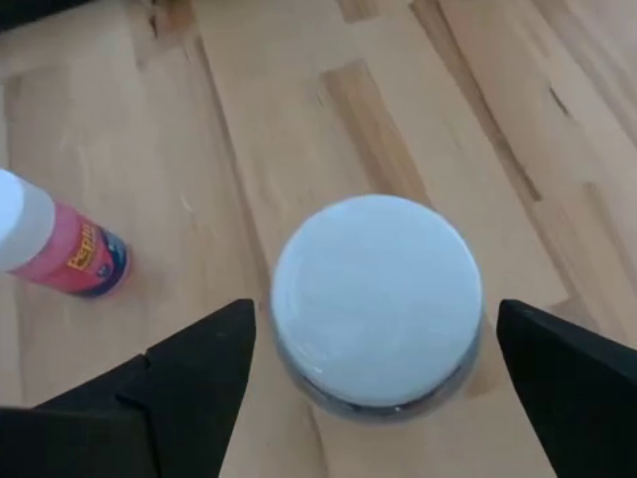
lens-to-white cap seen at [28, 239] distance: 6.8 inches.
end effector lateral offset to the white cap seen at [28, 239]: 5.4 inches left.
